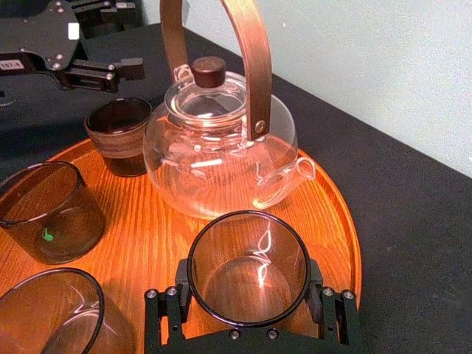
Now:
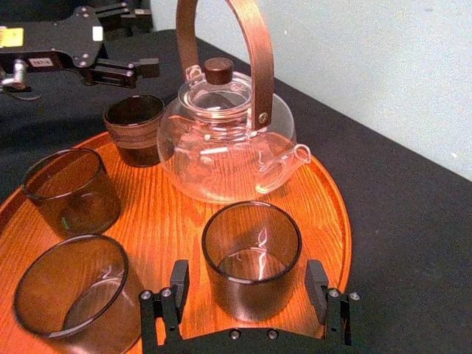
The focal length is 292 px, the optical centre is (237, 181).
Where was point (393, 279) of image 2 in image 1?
[408, 305]
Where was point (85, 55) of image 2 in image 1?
[59, 56]
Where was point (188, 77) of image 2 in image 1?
[176, 79]
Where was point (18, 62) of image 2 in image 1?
out of view
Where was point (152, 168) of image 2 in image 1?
[140, 178]
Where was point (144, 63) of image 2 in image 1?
[126, 63]
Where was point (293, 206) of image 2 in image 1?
[296, 219]
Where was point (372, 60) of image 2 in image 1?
[380, 55]
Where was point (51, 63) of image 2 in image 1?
[21, 66]
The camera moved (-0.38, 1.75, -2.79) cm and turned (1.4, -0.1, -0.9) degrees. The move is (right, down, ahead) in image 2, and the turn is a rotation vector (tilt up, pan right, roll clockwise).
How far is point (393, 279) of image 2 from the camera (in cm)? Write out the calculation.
Match in image 1: (408, 305)
Lens distortion: small
Without the rotation = (408, 305) rotated by (-1.4, 0.1, 0.9) degrees = (409, 316)
Parallax in y = 316 - 279 = 37 px
Pixels from centre = 316 - 181 = 135 px
Depth = (focal length × move down - pixels from centre × move ahead) / parallax = (292 × 1.75 - 135 × (-2.79)) / 37 = (511 - (-376.65)) / 37 = 887.65 / 37 = 24.0 cm
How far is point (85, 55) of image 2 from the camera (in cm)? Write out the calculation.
Match in image 1: (59, 56)
Lens distortion: small
Without the rotation = (59, 56) rotated by (-1.4, 0.1, 0.9) degrees = (63, 62)
Parallax in x = 63 - 85 = -22 px
Pixels from centre = 63 - 237 = -174 px
Depth = (focal length × move right - pixels from centre × move ahead) / parallax = (292 × (-0.38) - (-174) × (-2.79)) / (-22) = (-110.96 - 485.46) / (-22) = -596.42 / (-22) = 27.1 cm
